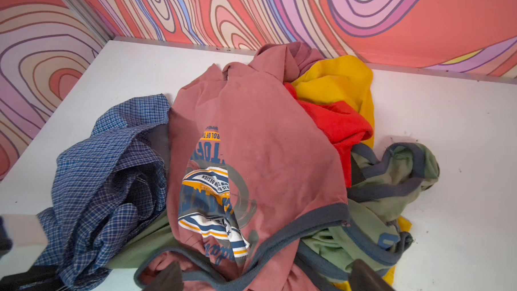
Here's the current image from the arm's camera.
(1) Turning the image 90 degrees clockwise, in which half would the cloth at x=109, y=182 land, top or bottom?
Solution: Top
(2) Turning the image 90 degrees clockwise, in which half would the olive-green garment at x=393, y=185 land, top or bottom?
Solution: Bottom
(3) The cloth at x=109, y=182 would fall on which page of a book spread, left or right, if the image is printed as-is?
Solution: Left
